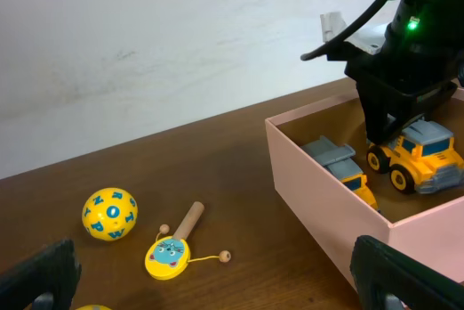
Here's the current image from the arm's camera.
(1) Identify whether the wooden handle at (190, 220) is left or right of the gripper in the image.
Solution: Left.
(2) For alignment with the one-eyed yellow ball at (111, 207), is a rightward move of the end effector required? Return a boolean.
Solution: False
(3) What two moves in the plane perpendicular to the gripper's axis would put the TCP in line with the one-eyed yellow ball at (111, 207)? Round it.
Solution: Left: 12 centimetres, down: 13 centimetres.
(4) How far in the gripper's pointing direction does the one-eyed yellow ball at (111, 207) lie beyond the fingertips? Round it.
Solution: 20 centimetres.
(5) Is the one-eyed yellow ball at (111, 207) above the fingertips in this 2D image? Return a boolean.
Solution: True.
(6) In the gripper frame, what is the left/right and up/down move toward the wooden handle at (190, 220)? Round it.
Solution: Left: 3 centimetres, down: 16 centimetres.
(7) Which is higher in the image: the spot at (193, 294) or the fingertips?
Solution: The fingertips.
